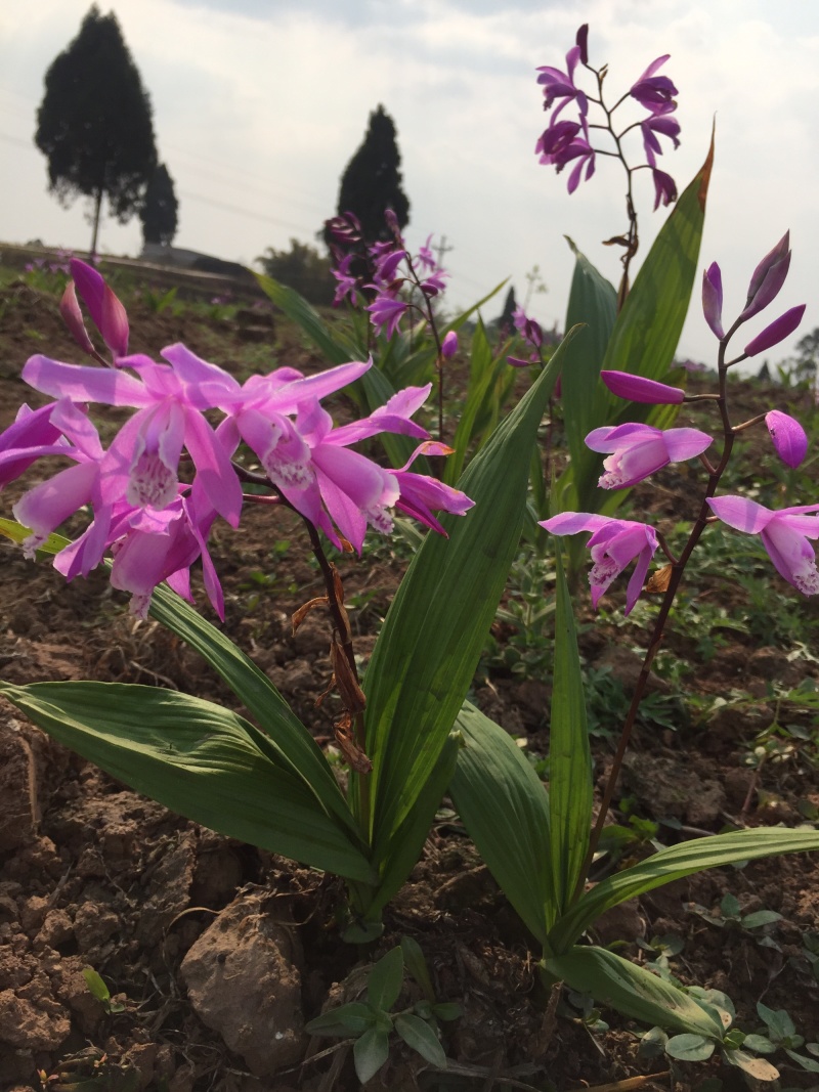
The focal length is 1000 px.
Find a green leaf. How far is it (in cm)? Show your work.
Position in the image: (446, 619)
Opposite edges: (377, 860), (569, 336)
Span in pixels = √((569 − 377)² + (860 − 336)²) = 558 px
Physical span ≈ 25.7 cm
Distance from the camera = focal length × physical span ÷ span in pixels = 1000 × 25.7 ÷ 558 = 46.1 cm
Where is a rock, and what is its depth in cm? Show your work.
Position in the image: (250, 984)
Opposite edges: (230, 906), (272, 1074)
Span in pixels = √((272 − 230)² + (1074 − 906)²) = 173 px
Physical span ≈ 8.0 cm
Distance from the camera = focal length × physical span ÷ span in pixels = 1000 × 8.0 ÷ 173 = 46.2 cm
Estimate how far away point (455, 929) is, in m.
0.506
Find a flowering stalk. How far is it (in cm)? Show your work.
Position in the image: (710, 508)
Opposite edges: (574, 896), (782, 241)
Span in pixels = √((782 − 574)² + (896 − 241)²) = 687 px
Physical span ≈ 27.9 cm
Distance from the camera = focal length × physical span ÷ span in pixels = 1000 × 27.9 ÷ 687 = 40.6 cm
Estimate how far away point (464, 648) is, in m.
0.450
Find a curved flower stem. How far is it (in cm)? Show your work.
Position in the image: (663, 612)
Opposite edges: (575, 900), (737, 323)
Span in pixels = √((737 − 575)² + (900 − 323)²) = 599 px
Physical span ≈ 25.7 cm
Distance from the camera = focal length × physical span ÷ span in pixels = 1000 × 25.7 ÷ 599 = 42.9 cm
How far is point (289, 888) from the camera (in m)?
0.521
